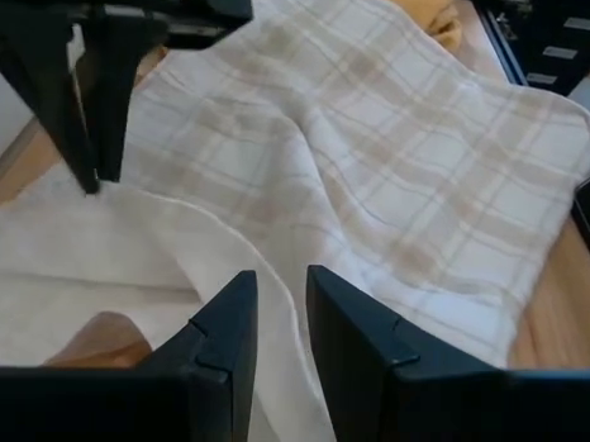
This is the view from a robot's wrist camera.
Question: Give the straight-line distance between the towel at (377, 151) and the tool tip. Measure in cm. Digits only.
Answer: 25.9

